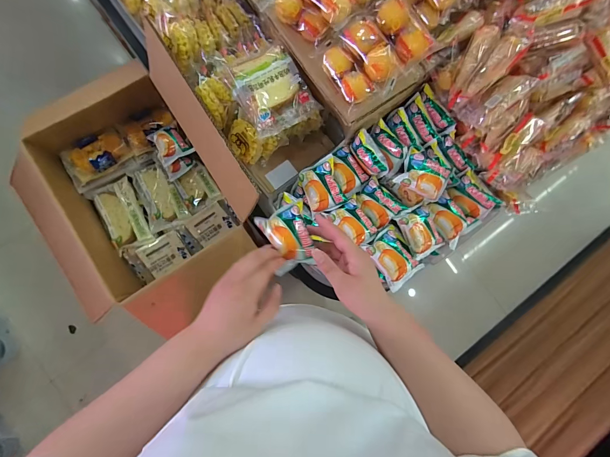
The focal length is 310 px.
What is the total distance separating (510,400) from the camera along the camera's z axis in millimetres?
1041

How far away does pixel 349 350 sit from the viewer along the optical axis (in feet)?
1.297

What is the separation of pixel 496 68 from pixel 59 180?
0.882 metres

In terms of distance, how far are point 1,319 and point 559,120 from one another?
6.372 ft

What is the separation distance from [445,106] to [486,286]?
146.2cm

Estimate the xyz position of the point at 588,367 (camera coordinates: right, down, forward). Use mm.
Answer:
(902, 443, 974)

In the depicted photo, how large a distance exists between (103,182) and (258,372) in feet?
2.122

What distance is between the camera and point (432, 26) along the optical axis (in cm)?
52.4

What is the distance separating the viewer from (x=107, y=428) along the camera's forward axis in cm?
33.6

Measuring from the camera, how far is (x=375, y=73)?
48.3 cm

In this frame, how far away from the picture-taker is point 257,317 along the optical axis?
389 millimetres

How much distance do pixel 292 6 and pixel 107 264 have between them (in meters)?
0.637

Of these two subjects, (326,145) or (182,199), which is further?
(182,199)

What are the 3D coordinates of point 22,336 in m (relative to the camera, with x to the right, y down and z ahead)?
(-1.247, 0.474, 1.352)

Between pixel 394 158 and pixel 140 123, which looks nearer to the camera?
pixel 394 158

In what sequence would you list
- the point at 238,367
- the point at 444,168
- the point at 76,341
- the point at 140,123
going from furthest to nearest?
the point at 76,341 > the point at 140,123 > the point at 444,168 > the point at 238,367

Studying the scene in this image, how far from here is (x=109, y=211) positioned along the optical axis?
761 millimetres

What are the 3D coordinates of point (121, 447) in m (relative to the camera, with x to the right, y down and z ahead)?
(-0.199, 0.237, 0.332)

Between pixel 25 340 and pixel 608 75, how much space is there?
210.7cm

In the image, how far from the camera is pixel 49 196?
647mm

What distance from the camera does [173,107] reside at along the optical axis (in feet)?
2.265

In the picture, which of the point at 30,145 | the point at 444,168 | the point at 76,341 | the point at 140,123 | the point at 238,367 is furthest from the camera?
the point at 76,341

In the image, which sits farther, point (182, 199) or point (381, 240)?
point (182, 199)
